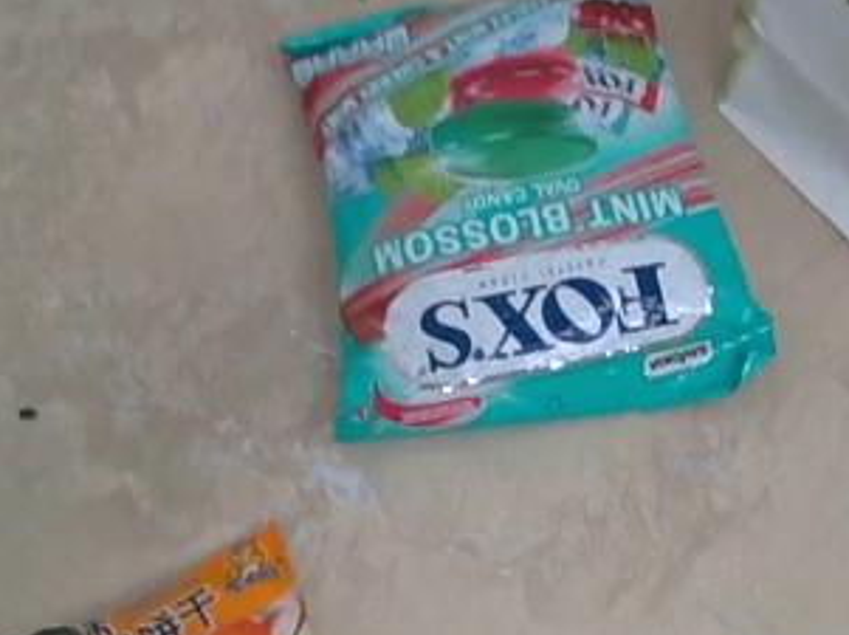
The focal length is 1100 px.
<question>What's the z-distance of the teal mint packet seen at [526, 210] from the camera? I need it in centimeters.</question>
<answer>33.3</answer>
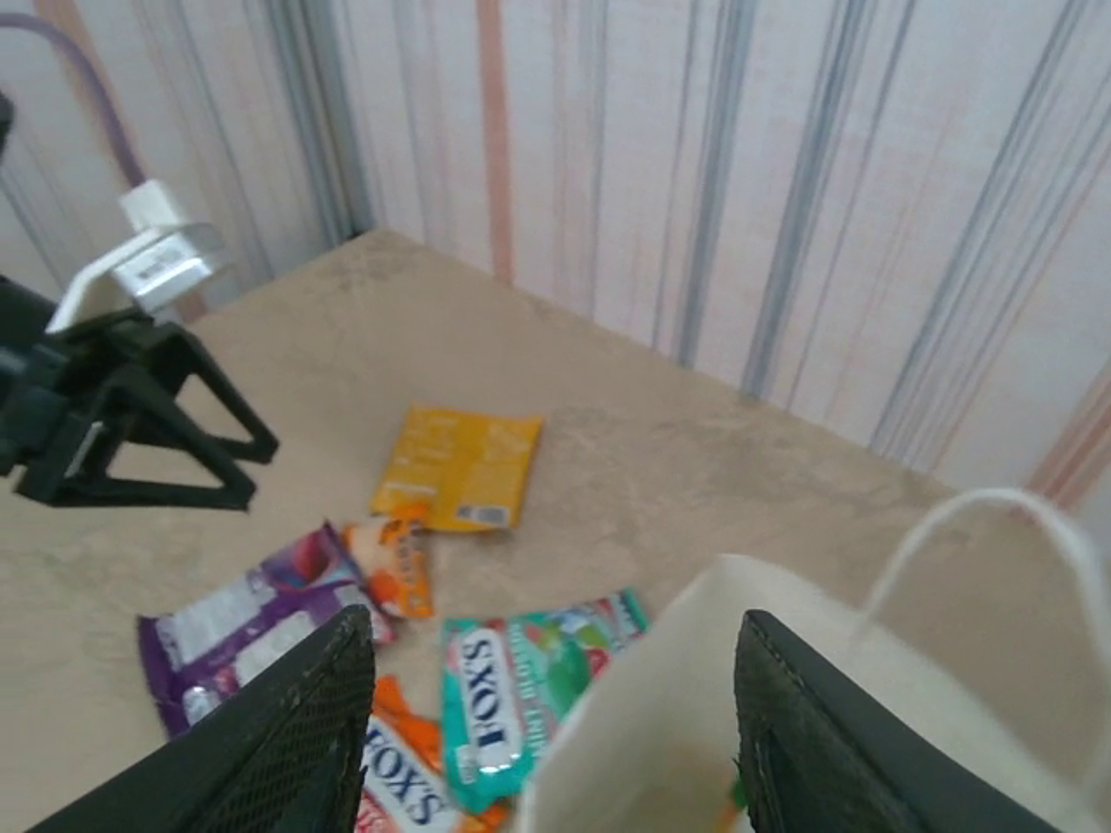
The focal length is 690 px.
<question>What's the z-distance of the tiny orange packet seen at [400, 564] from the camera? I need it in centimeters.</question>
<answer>55.3</answer>
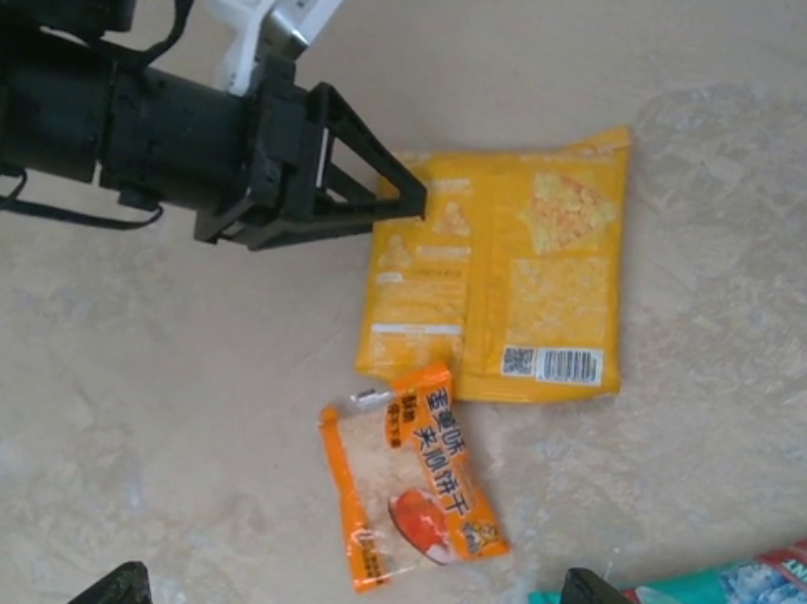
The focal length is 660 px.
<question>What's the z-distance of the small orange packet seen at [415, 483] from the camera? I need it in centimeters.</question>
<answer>32.2</answer>
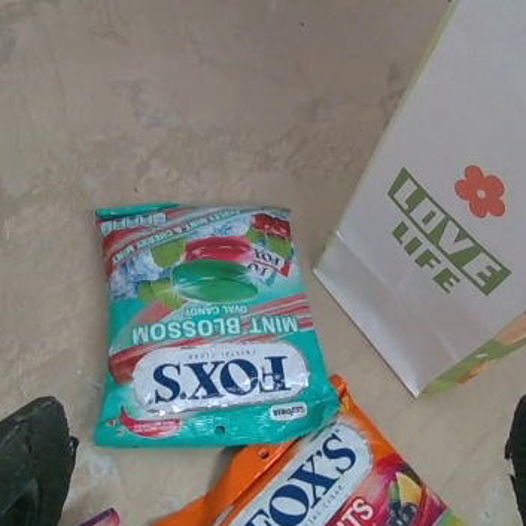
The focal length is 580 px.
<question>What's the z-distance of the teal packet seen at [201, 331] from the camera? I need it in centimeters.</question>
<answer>32.6</answer>
